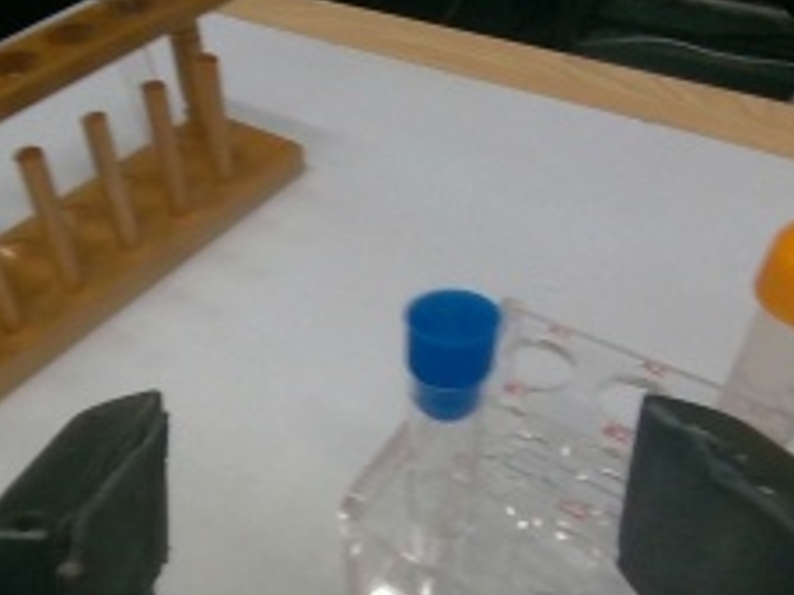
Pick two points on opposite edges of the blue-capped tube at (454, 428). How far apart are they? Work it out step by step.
Physical size: about 1.3 cm
Edges: (410, 428), (480, 428)
Size in pixels = 480 - 410 = 70 px
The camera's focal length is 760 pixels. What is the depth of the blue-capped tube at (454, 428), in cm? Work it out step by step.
Distance from the camera = focal length * physical size / size in pixels = 760 * 1.3 / 70 = 14.1 cm
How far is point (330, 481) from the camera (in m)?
0.25
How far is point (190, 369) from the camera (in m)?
0.29
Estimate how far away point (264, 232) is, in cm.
34.6
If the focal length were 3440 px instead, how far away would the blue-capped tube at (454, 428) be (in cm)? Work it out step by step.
Distance from the camera = focal length * physical size / size in pixels = 3440 * 1.3 / 70 = 63.9 cm
